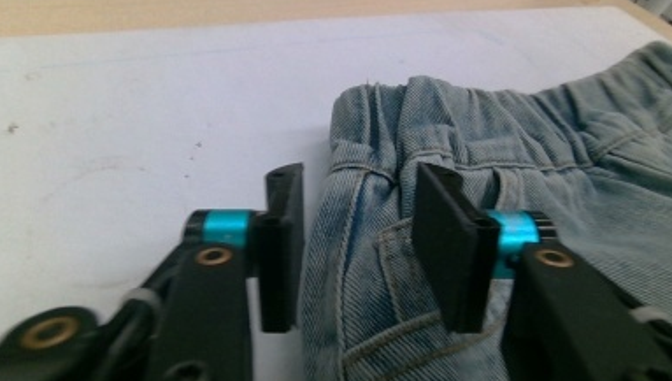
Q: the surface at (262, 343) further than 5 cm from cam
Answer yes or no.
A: yes
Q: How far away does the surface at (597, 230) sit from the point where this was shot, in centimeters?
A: 15.9 cm
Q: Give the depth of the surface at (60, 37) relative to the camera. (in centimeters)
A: 18.7 cm
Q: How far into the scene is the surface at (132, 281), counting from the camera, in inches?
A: 4.8 in
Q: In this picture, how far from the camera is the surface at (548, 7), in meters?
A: 0.347 m
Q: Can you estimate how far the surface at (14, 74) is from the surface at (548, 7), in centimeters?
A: 39.7 cm
